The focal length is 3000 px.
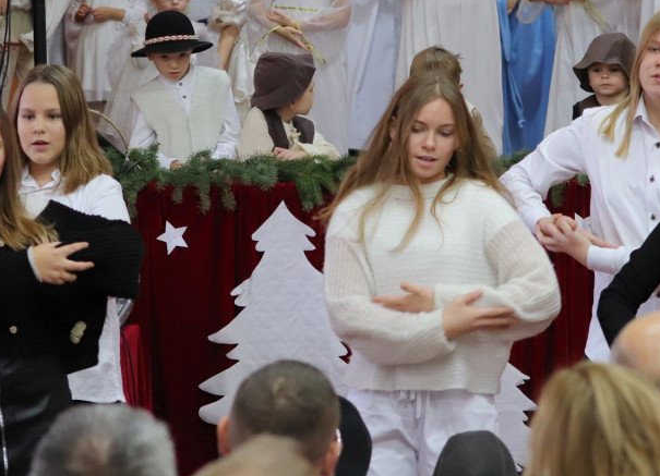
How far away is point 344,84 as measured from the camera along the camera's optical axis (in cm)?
1660

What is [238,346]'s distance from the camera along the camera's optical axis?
11.3m

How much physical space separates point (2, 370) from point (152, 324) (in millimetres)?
3272

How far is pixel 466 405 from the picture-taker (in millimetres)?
8224

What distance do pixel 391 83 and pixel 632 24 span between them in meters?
1.67

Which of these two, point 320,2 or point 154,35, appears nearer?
point 154,35

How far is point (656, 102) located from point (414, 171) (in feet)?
3.08

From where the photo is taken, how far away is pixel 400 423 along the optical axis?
27.2 feet

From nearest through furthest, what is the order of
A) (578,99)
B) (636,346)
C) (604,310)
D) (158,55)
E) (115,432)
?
(115,432), (636,346), (604,310), (158,55), (578,99)

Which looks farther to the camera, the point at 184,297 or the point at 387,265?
the point at 184,297

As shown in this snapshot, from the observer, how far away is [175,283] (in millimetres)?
11252

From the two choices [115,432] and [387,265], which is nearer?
[115,432]

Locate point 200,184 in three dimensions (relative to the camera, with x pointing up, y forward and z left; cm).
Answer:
(20, 1108, 48)

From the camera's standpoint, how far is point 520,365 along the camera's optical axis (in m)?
11.3

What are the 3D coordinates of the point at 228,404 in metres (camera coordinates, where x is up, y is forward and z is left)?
(-0.61, 11.09, 0.37)

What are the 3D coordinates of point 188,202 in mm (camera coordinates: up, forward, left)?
(133, 11127, 524)

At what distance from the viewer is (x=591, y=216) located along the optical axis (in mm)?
9404

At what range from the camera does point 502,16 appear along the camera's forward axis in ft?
56.3

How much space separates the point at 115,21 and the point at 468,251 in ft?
33.9

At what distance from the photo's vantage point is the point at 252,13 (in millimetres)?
16541

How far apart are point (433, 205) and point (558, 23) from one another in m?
8.17

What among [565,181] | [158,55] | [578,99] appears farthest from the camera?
[578,99]

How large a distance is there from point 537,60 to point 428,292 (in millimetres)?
9335
